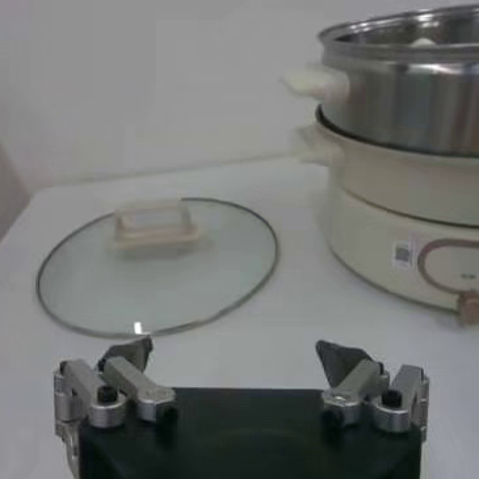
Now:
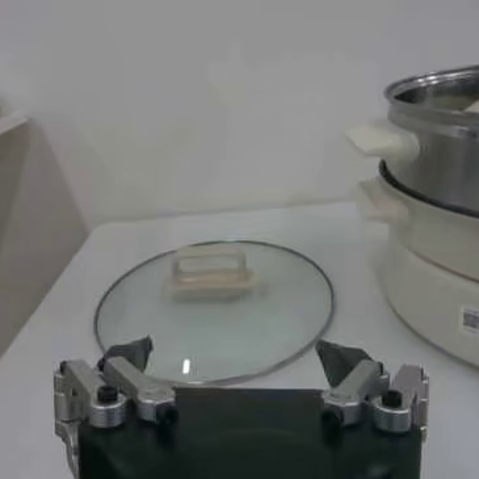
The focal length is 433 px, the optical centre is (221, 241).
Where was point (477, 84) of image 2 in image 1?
[406, 32]
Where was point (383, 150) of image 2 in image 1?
[317, 90]
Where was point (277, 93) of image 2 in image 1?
[217, 47]
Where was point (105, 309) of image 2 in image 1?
[47, 270]
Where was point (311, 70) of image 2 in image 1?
[250, 22]
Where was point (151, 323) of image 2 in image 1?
[97, 285]
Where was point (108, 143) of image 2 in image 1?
[42, 102]
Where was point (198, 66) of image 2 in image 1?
[134, 17]
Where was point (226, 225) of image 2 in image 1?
[171, 184]
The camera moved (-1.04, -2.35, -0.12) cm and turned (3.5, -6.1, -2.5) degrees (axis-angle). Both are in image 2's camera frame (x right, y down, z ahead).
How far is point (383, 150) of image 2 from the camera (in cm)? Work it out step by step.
Match in image 1: (317, 90)
Lens distortion: small
Without the rotation = (317, 90) rotated by (-3.5, 6.1, 2.5) degrees = (370, 120)
Disparity in y = 120 - 150 = -30 px
Pixels from centre = 120 - 241 = -121 px
Depth = (focal length * move down - pixels from centre * move ahead) / disparity = (433 * (-2.35) - (-121) * (-0.12)) / (-30) = (-1017.55 - 14.52) / (-30) = -1032.07 / (-30) = 34.4 cm
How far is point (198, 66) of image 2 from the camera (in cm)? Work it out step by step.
Match in image 1: (134, 17)
Lens distortion: small
Without the rotation = (134, 17) rotated by (-3.5, 6.1, 2.5) degrees = (192, 50)
Disparity in y = 50 - 66 = -16 px
Pixels from centre = 50 - 241 = -191 px
Depth = (focal length * move down - pixels from centre * move ahead) / disparity = (433 * (-2.35) - (-191) * (-0.12)) / (-16) = (-1017.55 - 22.92) / (-16) = -1040.47 / (-16) = 65.0 cm
